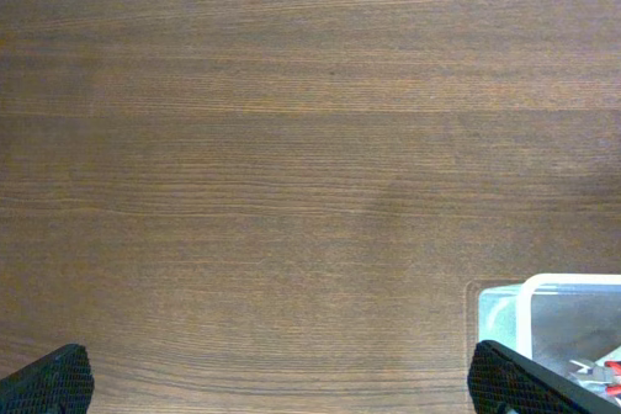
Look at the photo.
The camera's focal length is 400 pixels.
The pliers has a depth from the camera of 13.0 in.
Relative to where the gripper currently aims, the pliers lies 11.0 in to the right and 7.3 in down.
